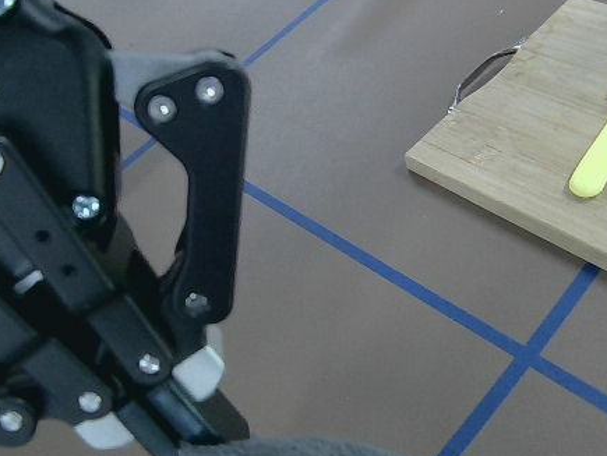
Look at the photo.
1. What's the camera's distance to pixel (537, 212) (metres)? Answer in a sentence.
Its depth is about 0.460 m.
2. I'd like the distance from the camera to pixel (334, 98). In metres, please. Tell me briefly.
About 0.611 m from the camera.
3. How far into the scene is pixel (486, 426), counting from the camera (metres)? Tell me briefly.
Somewhere near 0.393 m.
